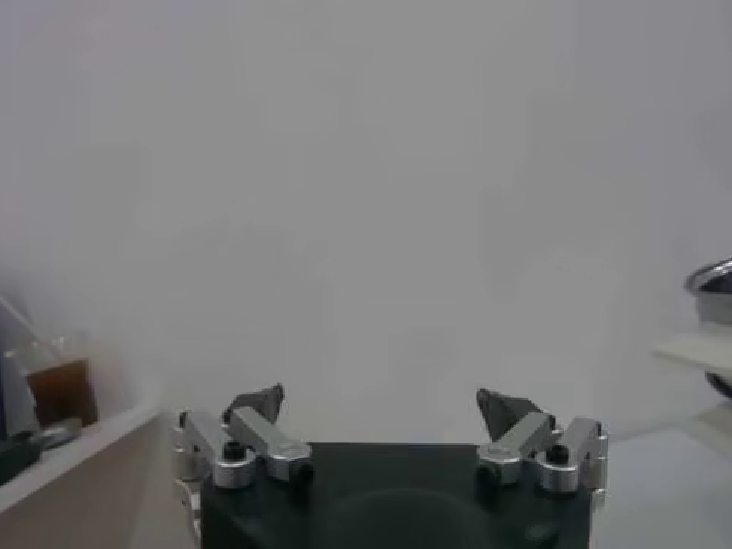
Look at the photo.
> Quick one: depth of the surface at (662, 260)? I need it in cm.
61.1 centimeters.
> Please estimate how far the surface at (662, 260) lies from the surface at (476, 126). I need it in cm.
28.7 centimeters.
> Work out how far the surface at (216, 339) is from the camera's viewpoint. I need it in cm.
68.2 centimeters.
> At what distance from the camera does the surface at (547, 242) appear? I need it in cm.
62.5 centimeters.
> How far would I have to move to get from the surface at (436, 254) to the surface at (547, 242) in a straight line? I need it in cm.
14.2 centimeters.
